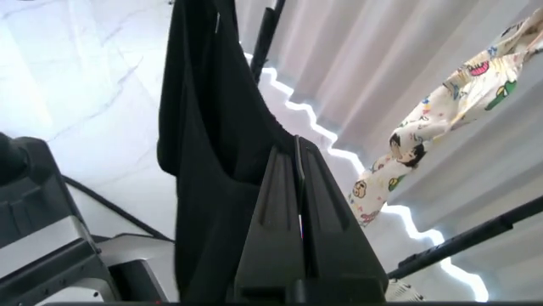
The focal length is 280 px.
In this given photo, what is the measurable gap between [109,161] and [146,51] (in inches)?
29.86

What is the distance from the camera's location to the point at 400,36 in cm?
108.4

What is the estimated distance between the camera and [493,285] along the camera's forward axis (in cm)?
115.5

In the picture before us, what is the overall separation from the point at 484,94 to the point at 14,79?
1.775m

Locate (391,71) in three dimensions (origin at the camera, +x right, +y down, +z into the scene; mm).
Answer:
(520, -341, 1182)

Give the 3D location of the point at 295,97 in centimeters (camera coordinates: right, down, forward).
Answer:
(15.4, -32.9, 168.6)

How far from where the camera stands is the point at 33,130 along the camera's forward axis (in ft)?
3.779

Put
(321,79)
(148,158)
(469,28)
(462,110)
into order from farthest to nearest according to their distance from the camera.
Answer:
(321,79), (148,158), (469,28), (462,110)

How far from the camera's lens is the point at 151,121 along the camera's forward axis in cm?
132.7

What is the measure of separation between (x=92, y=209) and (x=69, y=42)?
1.048m

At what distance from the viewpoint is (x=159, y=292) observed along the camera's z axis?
695mm

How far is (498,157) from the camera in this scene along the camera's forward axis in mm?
967

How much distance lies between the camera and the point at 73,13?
5.432 feet

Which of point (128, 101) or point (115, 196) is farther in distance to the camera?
point (128, 101)

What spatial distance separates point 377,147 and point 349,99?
0.291 m

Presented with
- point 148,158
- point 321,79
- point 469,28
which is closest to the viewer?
point 469,28

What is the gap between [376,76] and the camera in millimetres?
1261

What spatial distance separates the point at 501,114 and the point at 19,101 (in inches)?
75.75

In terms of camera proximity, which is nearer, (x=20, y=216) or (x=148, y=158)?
(x=20, y=216)

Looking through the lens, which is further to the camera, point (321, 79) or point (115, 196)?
point (321, 79)

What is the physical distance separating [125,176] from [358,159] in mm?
1150

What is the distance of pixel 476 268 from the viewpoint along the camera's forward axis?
1187 mm

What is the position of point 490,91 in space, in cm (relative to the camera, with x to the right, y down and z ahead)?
(33.7, -9.1, 41.8)
